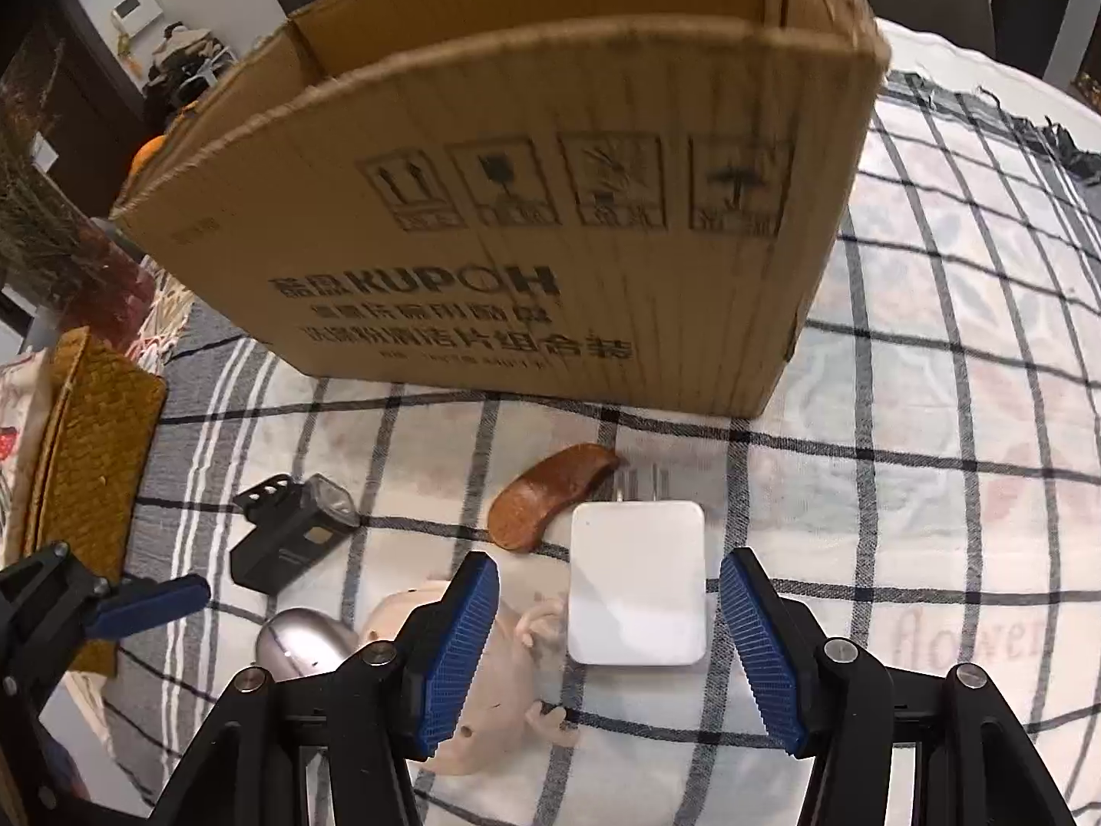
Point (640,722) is 0.00 meters above the tabletop.
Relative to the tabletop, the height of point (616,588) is 0.02 meters.
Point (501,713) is 0.03 meters above the tabletop.
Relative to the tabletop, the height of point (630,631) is 0.02 meters.
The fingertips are 0.04 meters off the tabletop.
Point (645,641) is 0.02 meters above the tabletop.
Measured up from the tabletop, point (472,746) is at 0.03 meters.
